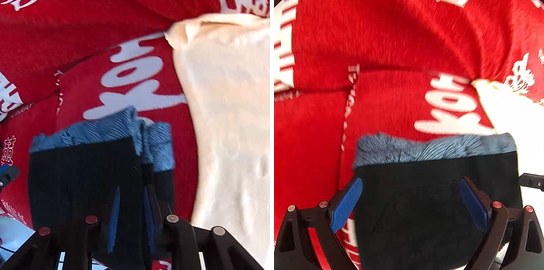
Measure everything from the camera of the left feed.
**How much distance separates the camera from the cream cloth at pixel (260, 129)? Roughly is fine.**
Around 6 inches.

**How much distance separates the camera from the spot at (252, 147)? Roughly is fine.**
Around 6 inches.

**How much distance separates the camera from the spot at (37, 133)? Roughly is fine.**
Around 16 inches.

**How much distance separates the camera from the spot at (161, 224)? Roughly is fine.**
Around 3 inches.

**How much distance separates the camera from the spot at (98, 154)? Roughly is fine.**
Around 7 inches.

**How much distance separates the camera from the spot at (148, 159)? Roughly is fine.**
Around 6 inches.

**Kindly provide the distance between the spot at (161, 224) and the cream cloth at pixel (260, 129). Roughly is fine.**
Around 7 inches.

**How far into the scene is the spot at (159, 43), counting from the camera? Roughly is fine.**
Around 11 inches.

